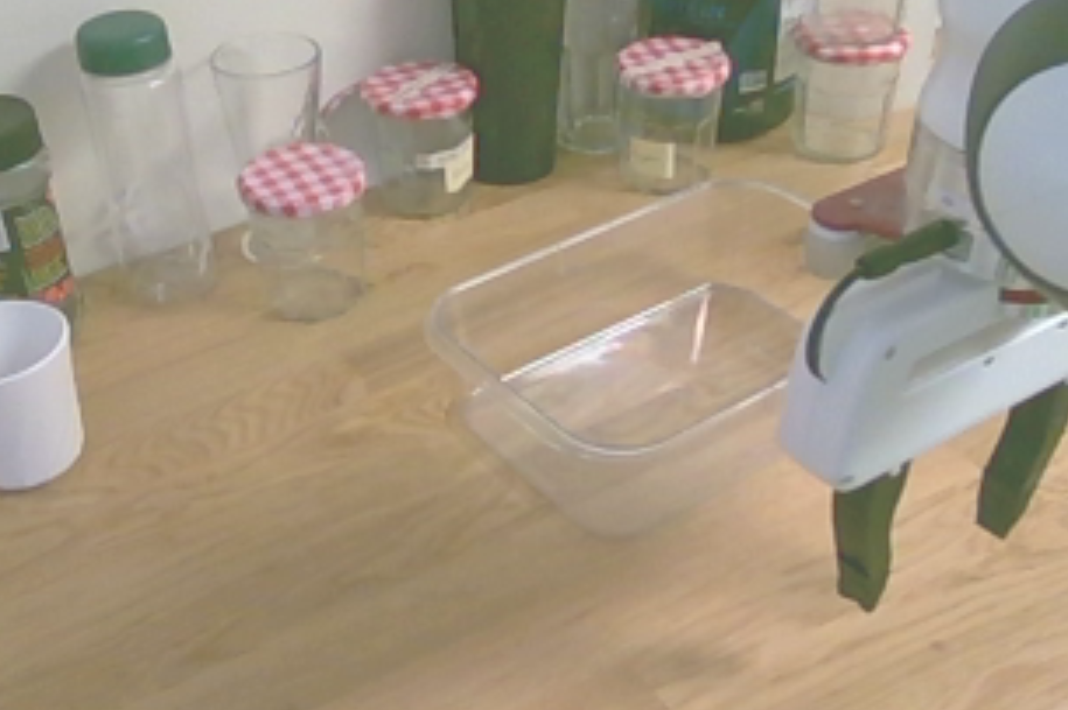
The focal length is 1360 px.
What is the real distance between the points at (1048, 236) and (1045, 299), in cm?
15.7
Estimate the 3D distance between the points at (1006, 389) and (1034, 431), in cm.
6.8
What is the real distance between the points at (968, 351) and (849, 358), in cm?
6.4
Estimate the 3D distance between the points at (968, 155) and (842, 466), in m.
0.122
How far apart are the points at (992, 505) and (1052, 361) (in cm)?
10.6
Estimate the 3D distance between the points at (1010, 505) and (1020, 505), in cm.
0.6
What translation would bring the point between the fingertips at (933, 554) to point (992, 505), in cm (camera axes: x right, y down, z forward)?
3.3, -2.1, 1.3
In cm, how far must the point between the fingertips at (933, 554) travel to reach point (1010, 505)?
4.3
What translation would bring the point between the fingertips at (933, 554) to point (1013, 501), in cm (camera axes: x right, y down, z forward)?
3.8, -2.4, 0.1
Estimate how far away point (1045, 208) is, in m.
0.366
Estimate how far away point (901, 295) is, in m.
0.498
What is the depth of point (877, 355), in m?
0.491
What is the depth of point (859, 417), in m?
0.504
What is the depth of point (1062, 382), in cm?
58.8
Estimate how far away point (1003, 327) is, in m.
0.531
